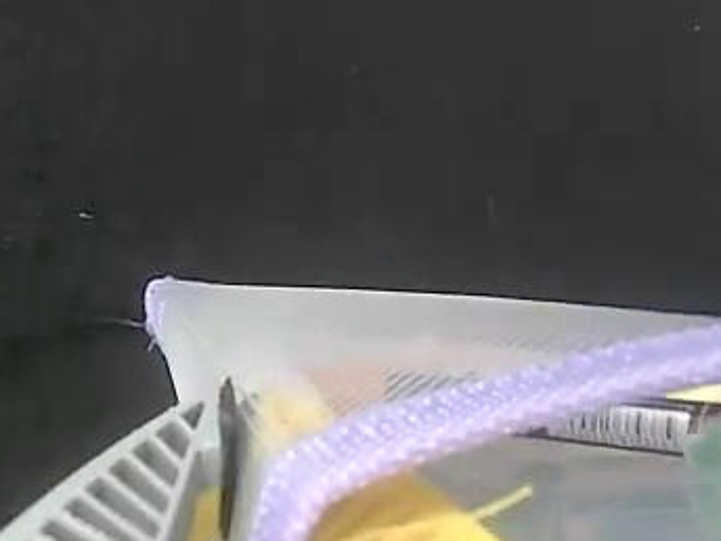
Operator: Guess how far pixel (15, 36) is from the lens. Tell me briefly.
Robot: I'd estimate 29.4 centimetres.
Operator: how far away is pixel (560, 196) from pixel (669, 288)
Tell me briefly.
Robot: ~4.9 centimetres
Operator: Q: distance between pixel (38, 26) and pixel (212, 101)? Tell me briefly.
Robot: 5.8 centimetres or so.
